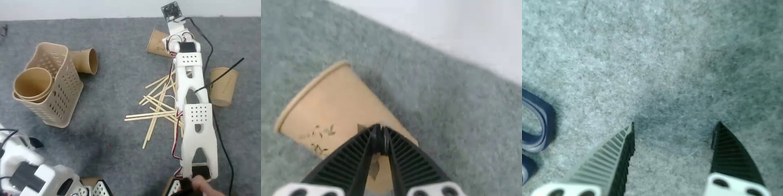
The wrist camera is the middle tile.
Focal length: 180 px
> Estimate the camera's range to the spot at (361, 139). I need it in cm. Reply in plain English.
11.1 centimetres or so.
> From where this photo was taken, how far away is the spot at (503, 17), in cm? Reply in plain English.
Maybe 20.9 centimetres.
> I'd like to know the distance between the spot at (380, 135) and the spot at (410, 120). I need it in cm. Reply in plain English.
Around 6.5 centimetres, point to point.
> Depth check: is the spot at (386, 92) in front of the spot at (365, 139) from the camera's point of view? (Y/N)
N
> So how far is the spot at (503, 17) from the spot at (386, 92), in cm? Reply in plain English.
Looks like 16.0 centimetres.
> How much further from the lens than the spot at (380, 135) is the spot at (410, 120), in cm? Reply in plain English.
Roughly 6.0 centimetres.
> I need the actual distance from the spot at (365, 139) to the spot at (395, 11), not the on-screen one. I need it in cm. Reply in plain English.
Roughly 16.0 centimetres in a straight line.
